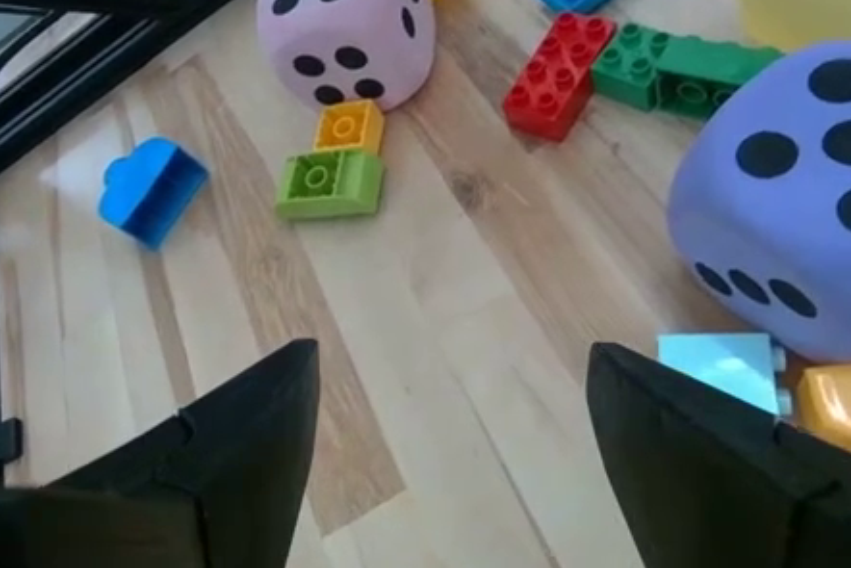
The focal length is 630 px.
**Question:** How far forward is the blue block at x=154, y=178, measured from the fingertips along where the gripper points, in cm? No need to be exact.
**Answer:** 29 cm

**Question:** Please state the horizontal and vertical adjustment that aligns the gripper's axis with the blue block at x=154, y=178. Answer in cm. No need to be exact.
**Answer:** 16 cm to the left, 3 cm down

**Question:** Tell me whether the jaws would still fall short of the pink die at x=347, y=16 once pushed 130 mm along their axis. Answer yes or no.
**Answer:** Yes

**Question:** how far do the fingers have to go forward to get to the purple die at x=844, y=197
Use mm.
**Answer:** 78 mm

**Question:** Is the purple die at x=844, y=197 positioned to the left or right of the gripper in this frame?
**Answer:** Right

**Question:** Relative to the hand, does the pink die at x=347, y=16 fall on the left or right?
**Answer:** Left

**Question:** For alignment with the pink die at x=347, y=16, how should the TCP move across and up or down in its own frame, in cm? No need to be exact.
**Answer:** 4 cm to the left, 6 cm up

